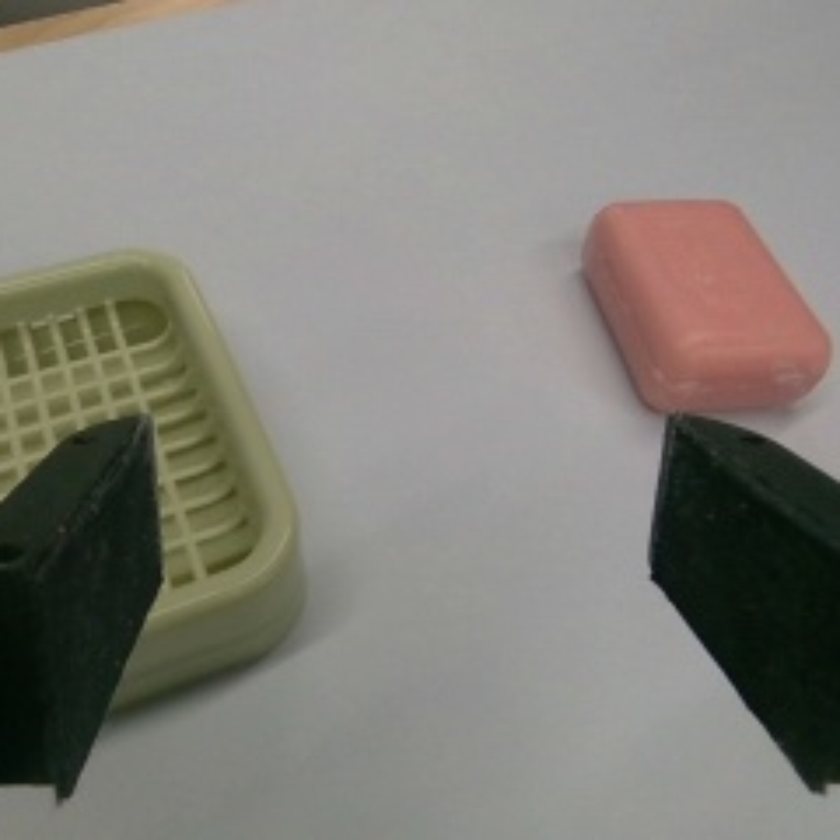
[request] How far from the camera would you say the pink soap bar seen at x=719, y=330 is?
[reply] Its depth is about 22.1 centimeters.
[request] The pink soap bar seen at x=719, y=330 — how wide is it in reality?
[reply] Around 5.5 centimeters, I'd say.
